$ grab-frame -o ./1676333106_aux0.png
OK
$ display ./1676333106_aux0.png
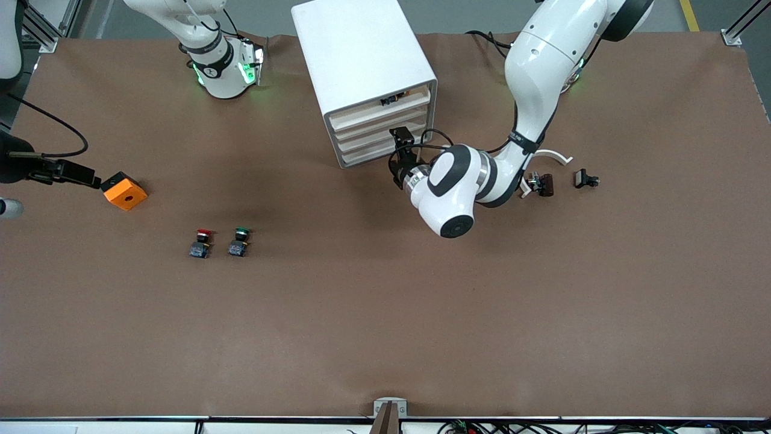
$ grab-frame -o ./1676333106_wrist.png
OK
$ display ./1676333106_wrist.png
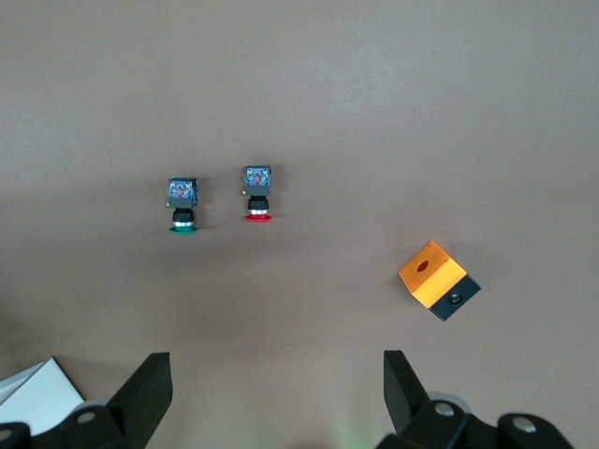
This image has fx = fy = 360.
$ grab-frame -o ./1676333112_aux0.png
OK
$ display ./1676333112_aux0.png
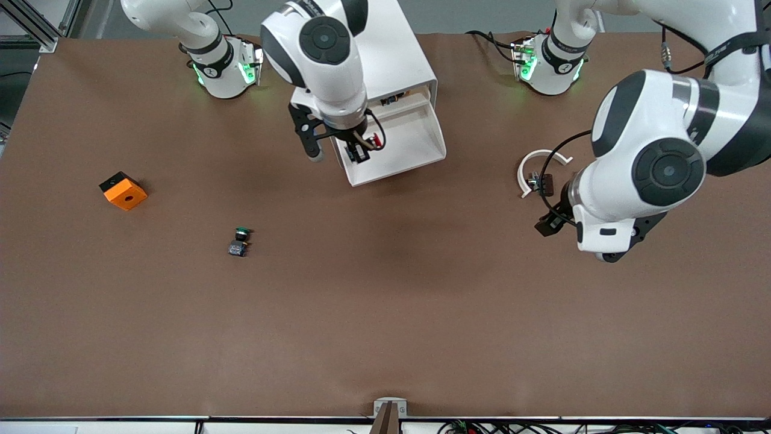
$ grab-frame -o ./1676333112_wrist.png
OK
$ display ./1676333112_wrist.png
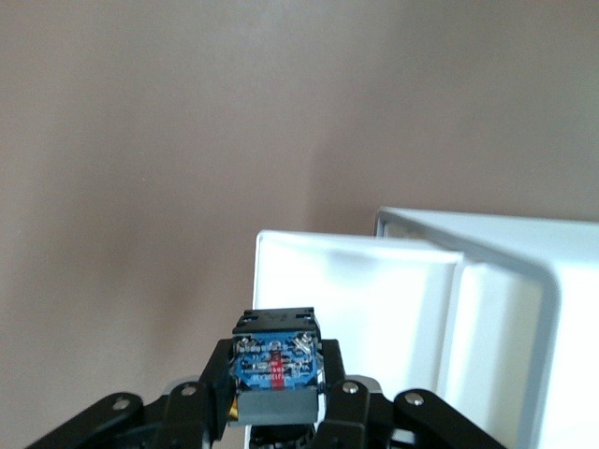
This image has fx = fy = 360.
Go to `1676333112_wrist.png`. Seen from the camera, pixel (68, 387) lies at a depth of 44.2 centimeters.
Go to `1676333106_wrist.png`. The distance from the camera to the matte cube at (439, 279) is 48.1 centimeters.
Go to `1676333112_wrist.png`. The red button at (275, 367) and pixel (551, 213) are 45.3 centimeters apart.
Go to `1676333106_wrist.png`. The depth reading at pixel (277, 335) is 59.2 centimeters.
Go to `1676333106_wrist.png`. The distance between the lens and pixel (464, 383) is 61.8 centimeters.
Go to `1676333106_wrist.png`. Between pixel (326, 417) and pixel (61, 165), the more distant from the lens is pixel (326, 417).
